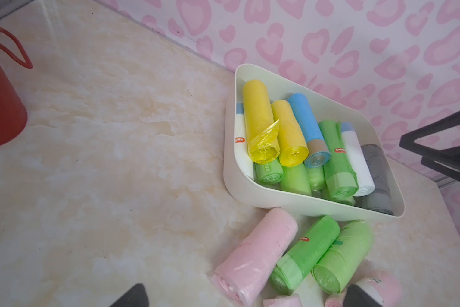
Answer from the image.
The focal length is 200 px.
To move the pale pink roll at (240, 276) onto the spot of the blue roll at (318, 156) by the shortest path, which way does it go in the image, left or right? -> Right.
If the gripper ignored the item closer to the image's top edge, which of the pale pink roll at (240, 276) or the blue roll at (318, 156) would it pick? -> The pale pink roll.
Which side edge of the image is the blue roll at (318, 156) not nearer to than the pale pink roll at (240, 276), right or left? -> Left.
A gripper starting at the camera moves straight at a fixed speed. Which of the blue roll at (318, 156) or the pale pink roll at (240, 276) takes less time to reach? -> The pale pink roll.
